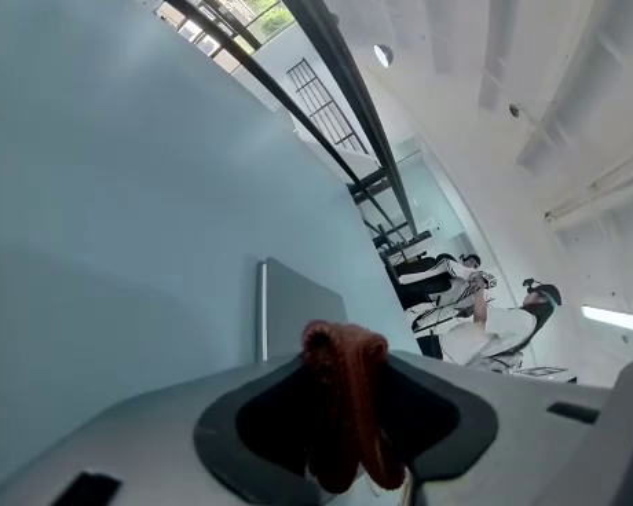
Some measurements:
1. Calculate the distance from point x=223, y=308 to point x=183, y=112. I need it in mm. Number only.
227
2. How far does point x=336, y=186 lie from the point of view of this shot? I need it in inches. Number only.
28.8
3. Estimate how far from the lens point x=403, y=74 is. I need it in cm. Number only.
378.5
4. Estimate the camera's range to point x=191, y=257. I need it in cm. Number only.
14.3
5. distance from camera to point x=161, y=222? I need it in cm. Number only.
13.2
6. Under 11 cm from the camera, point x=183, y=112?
no
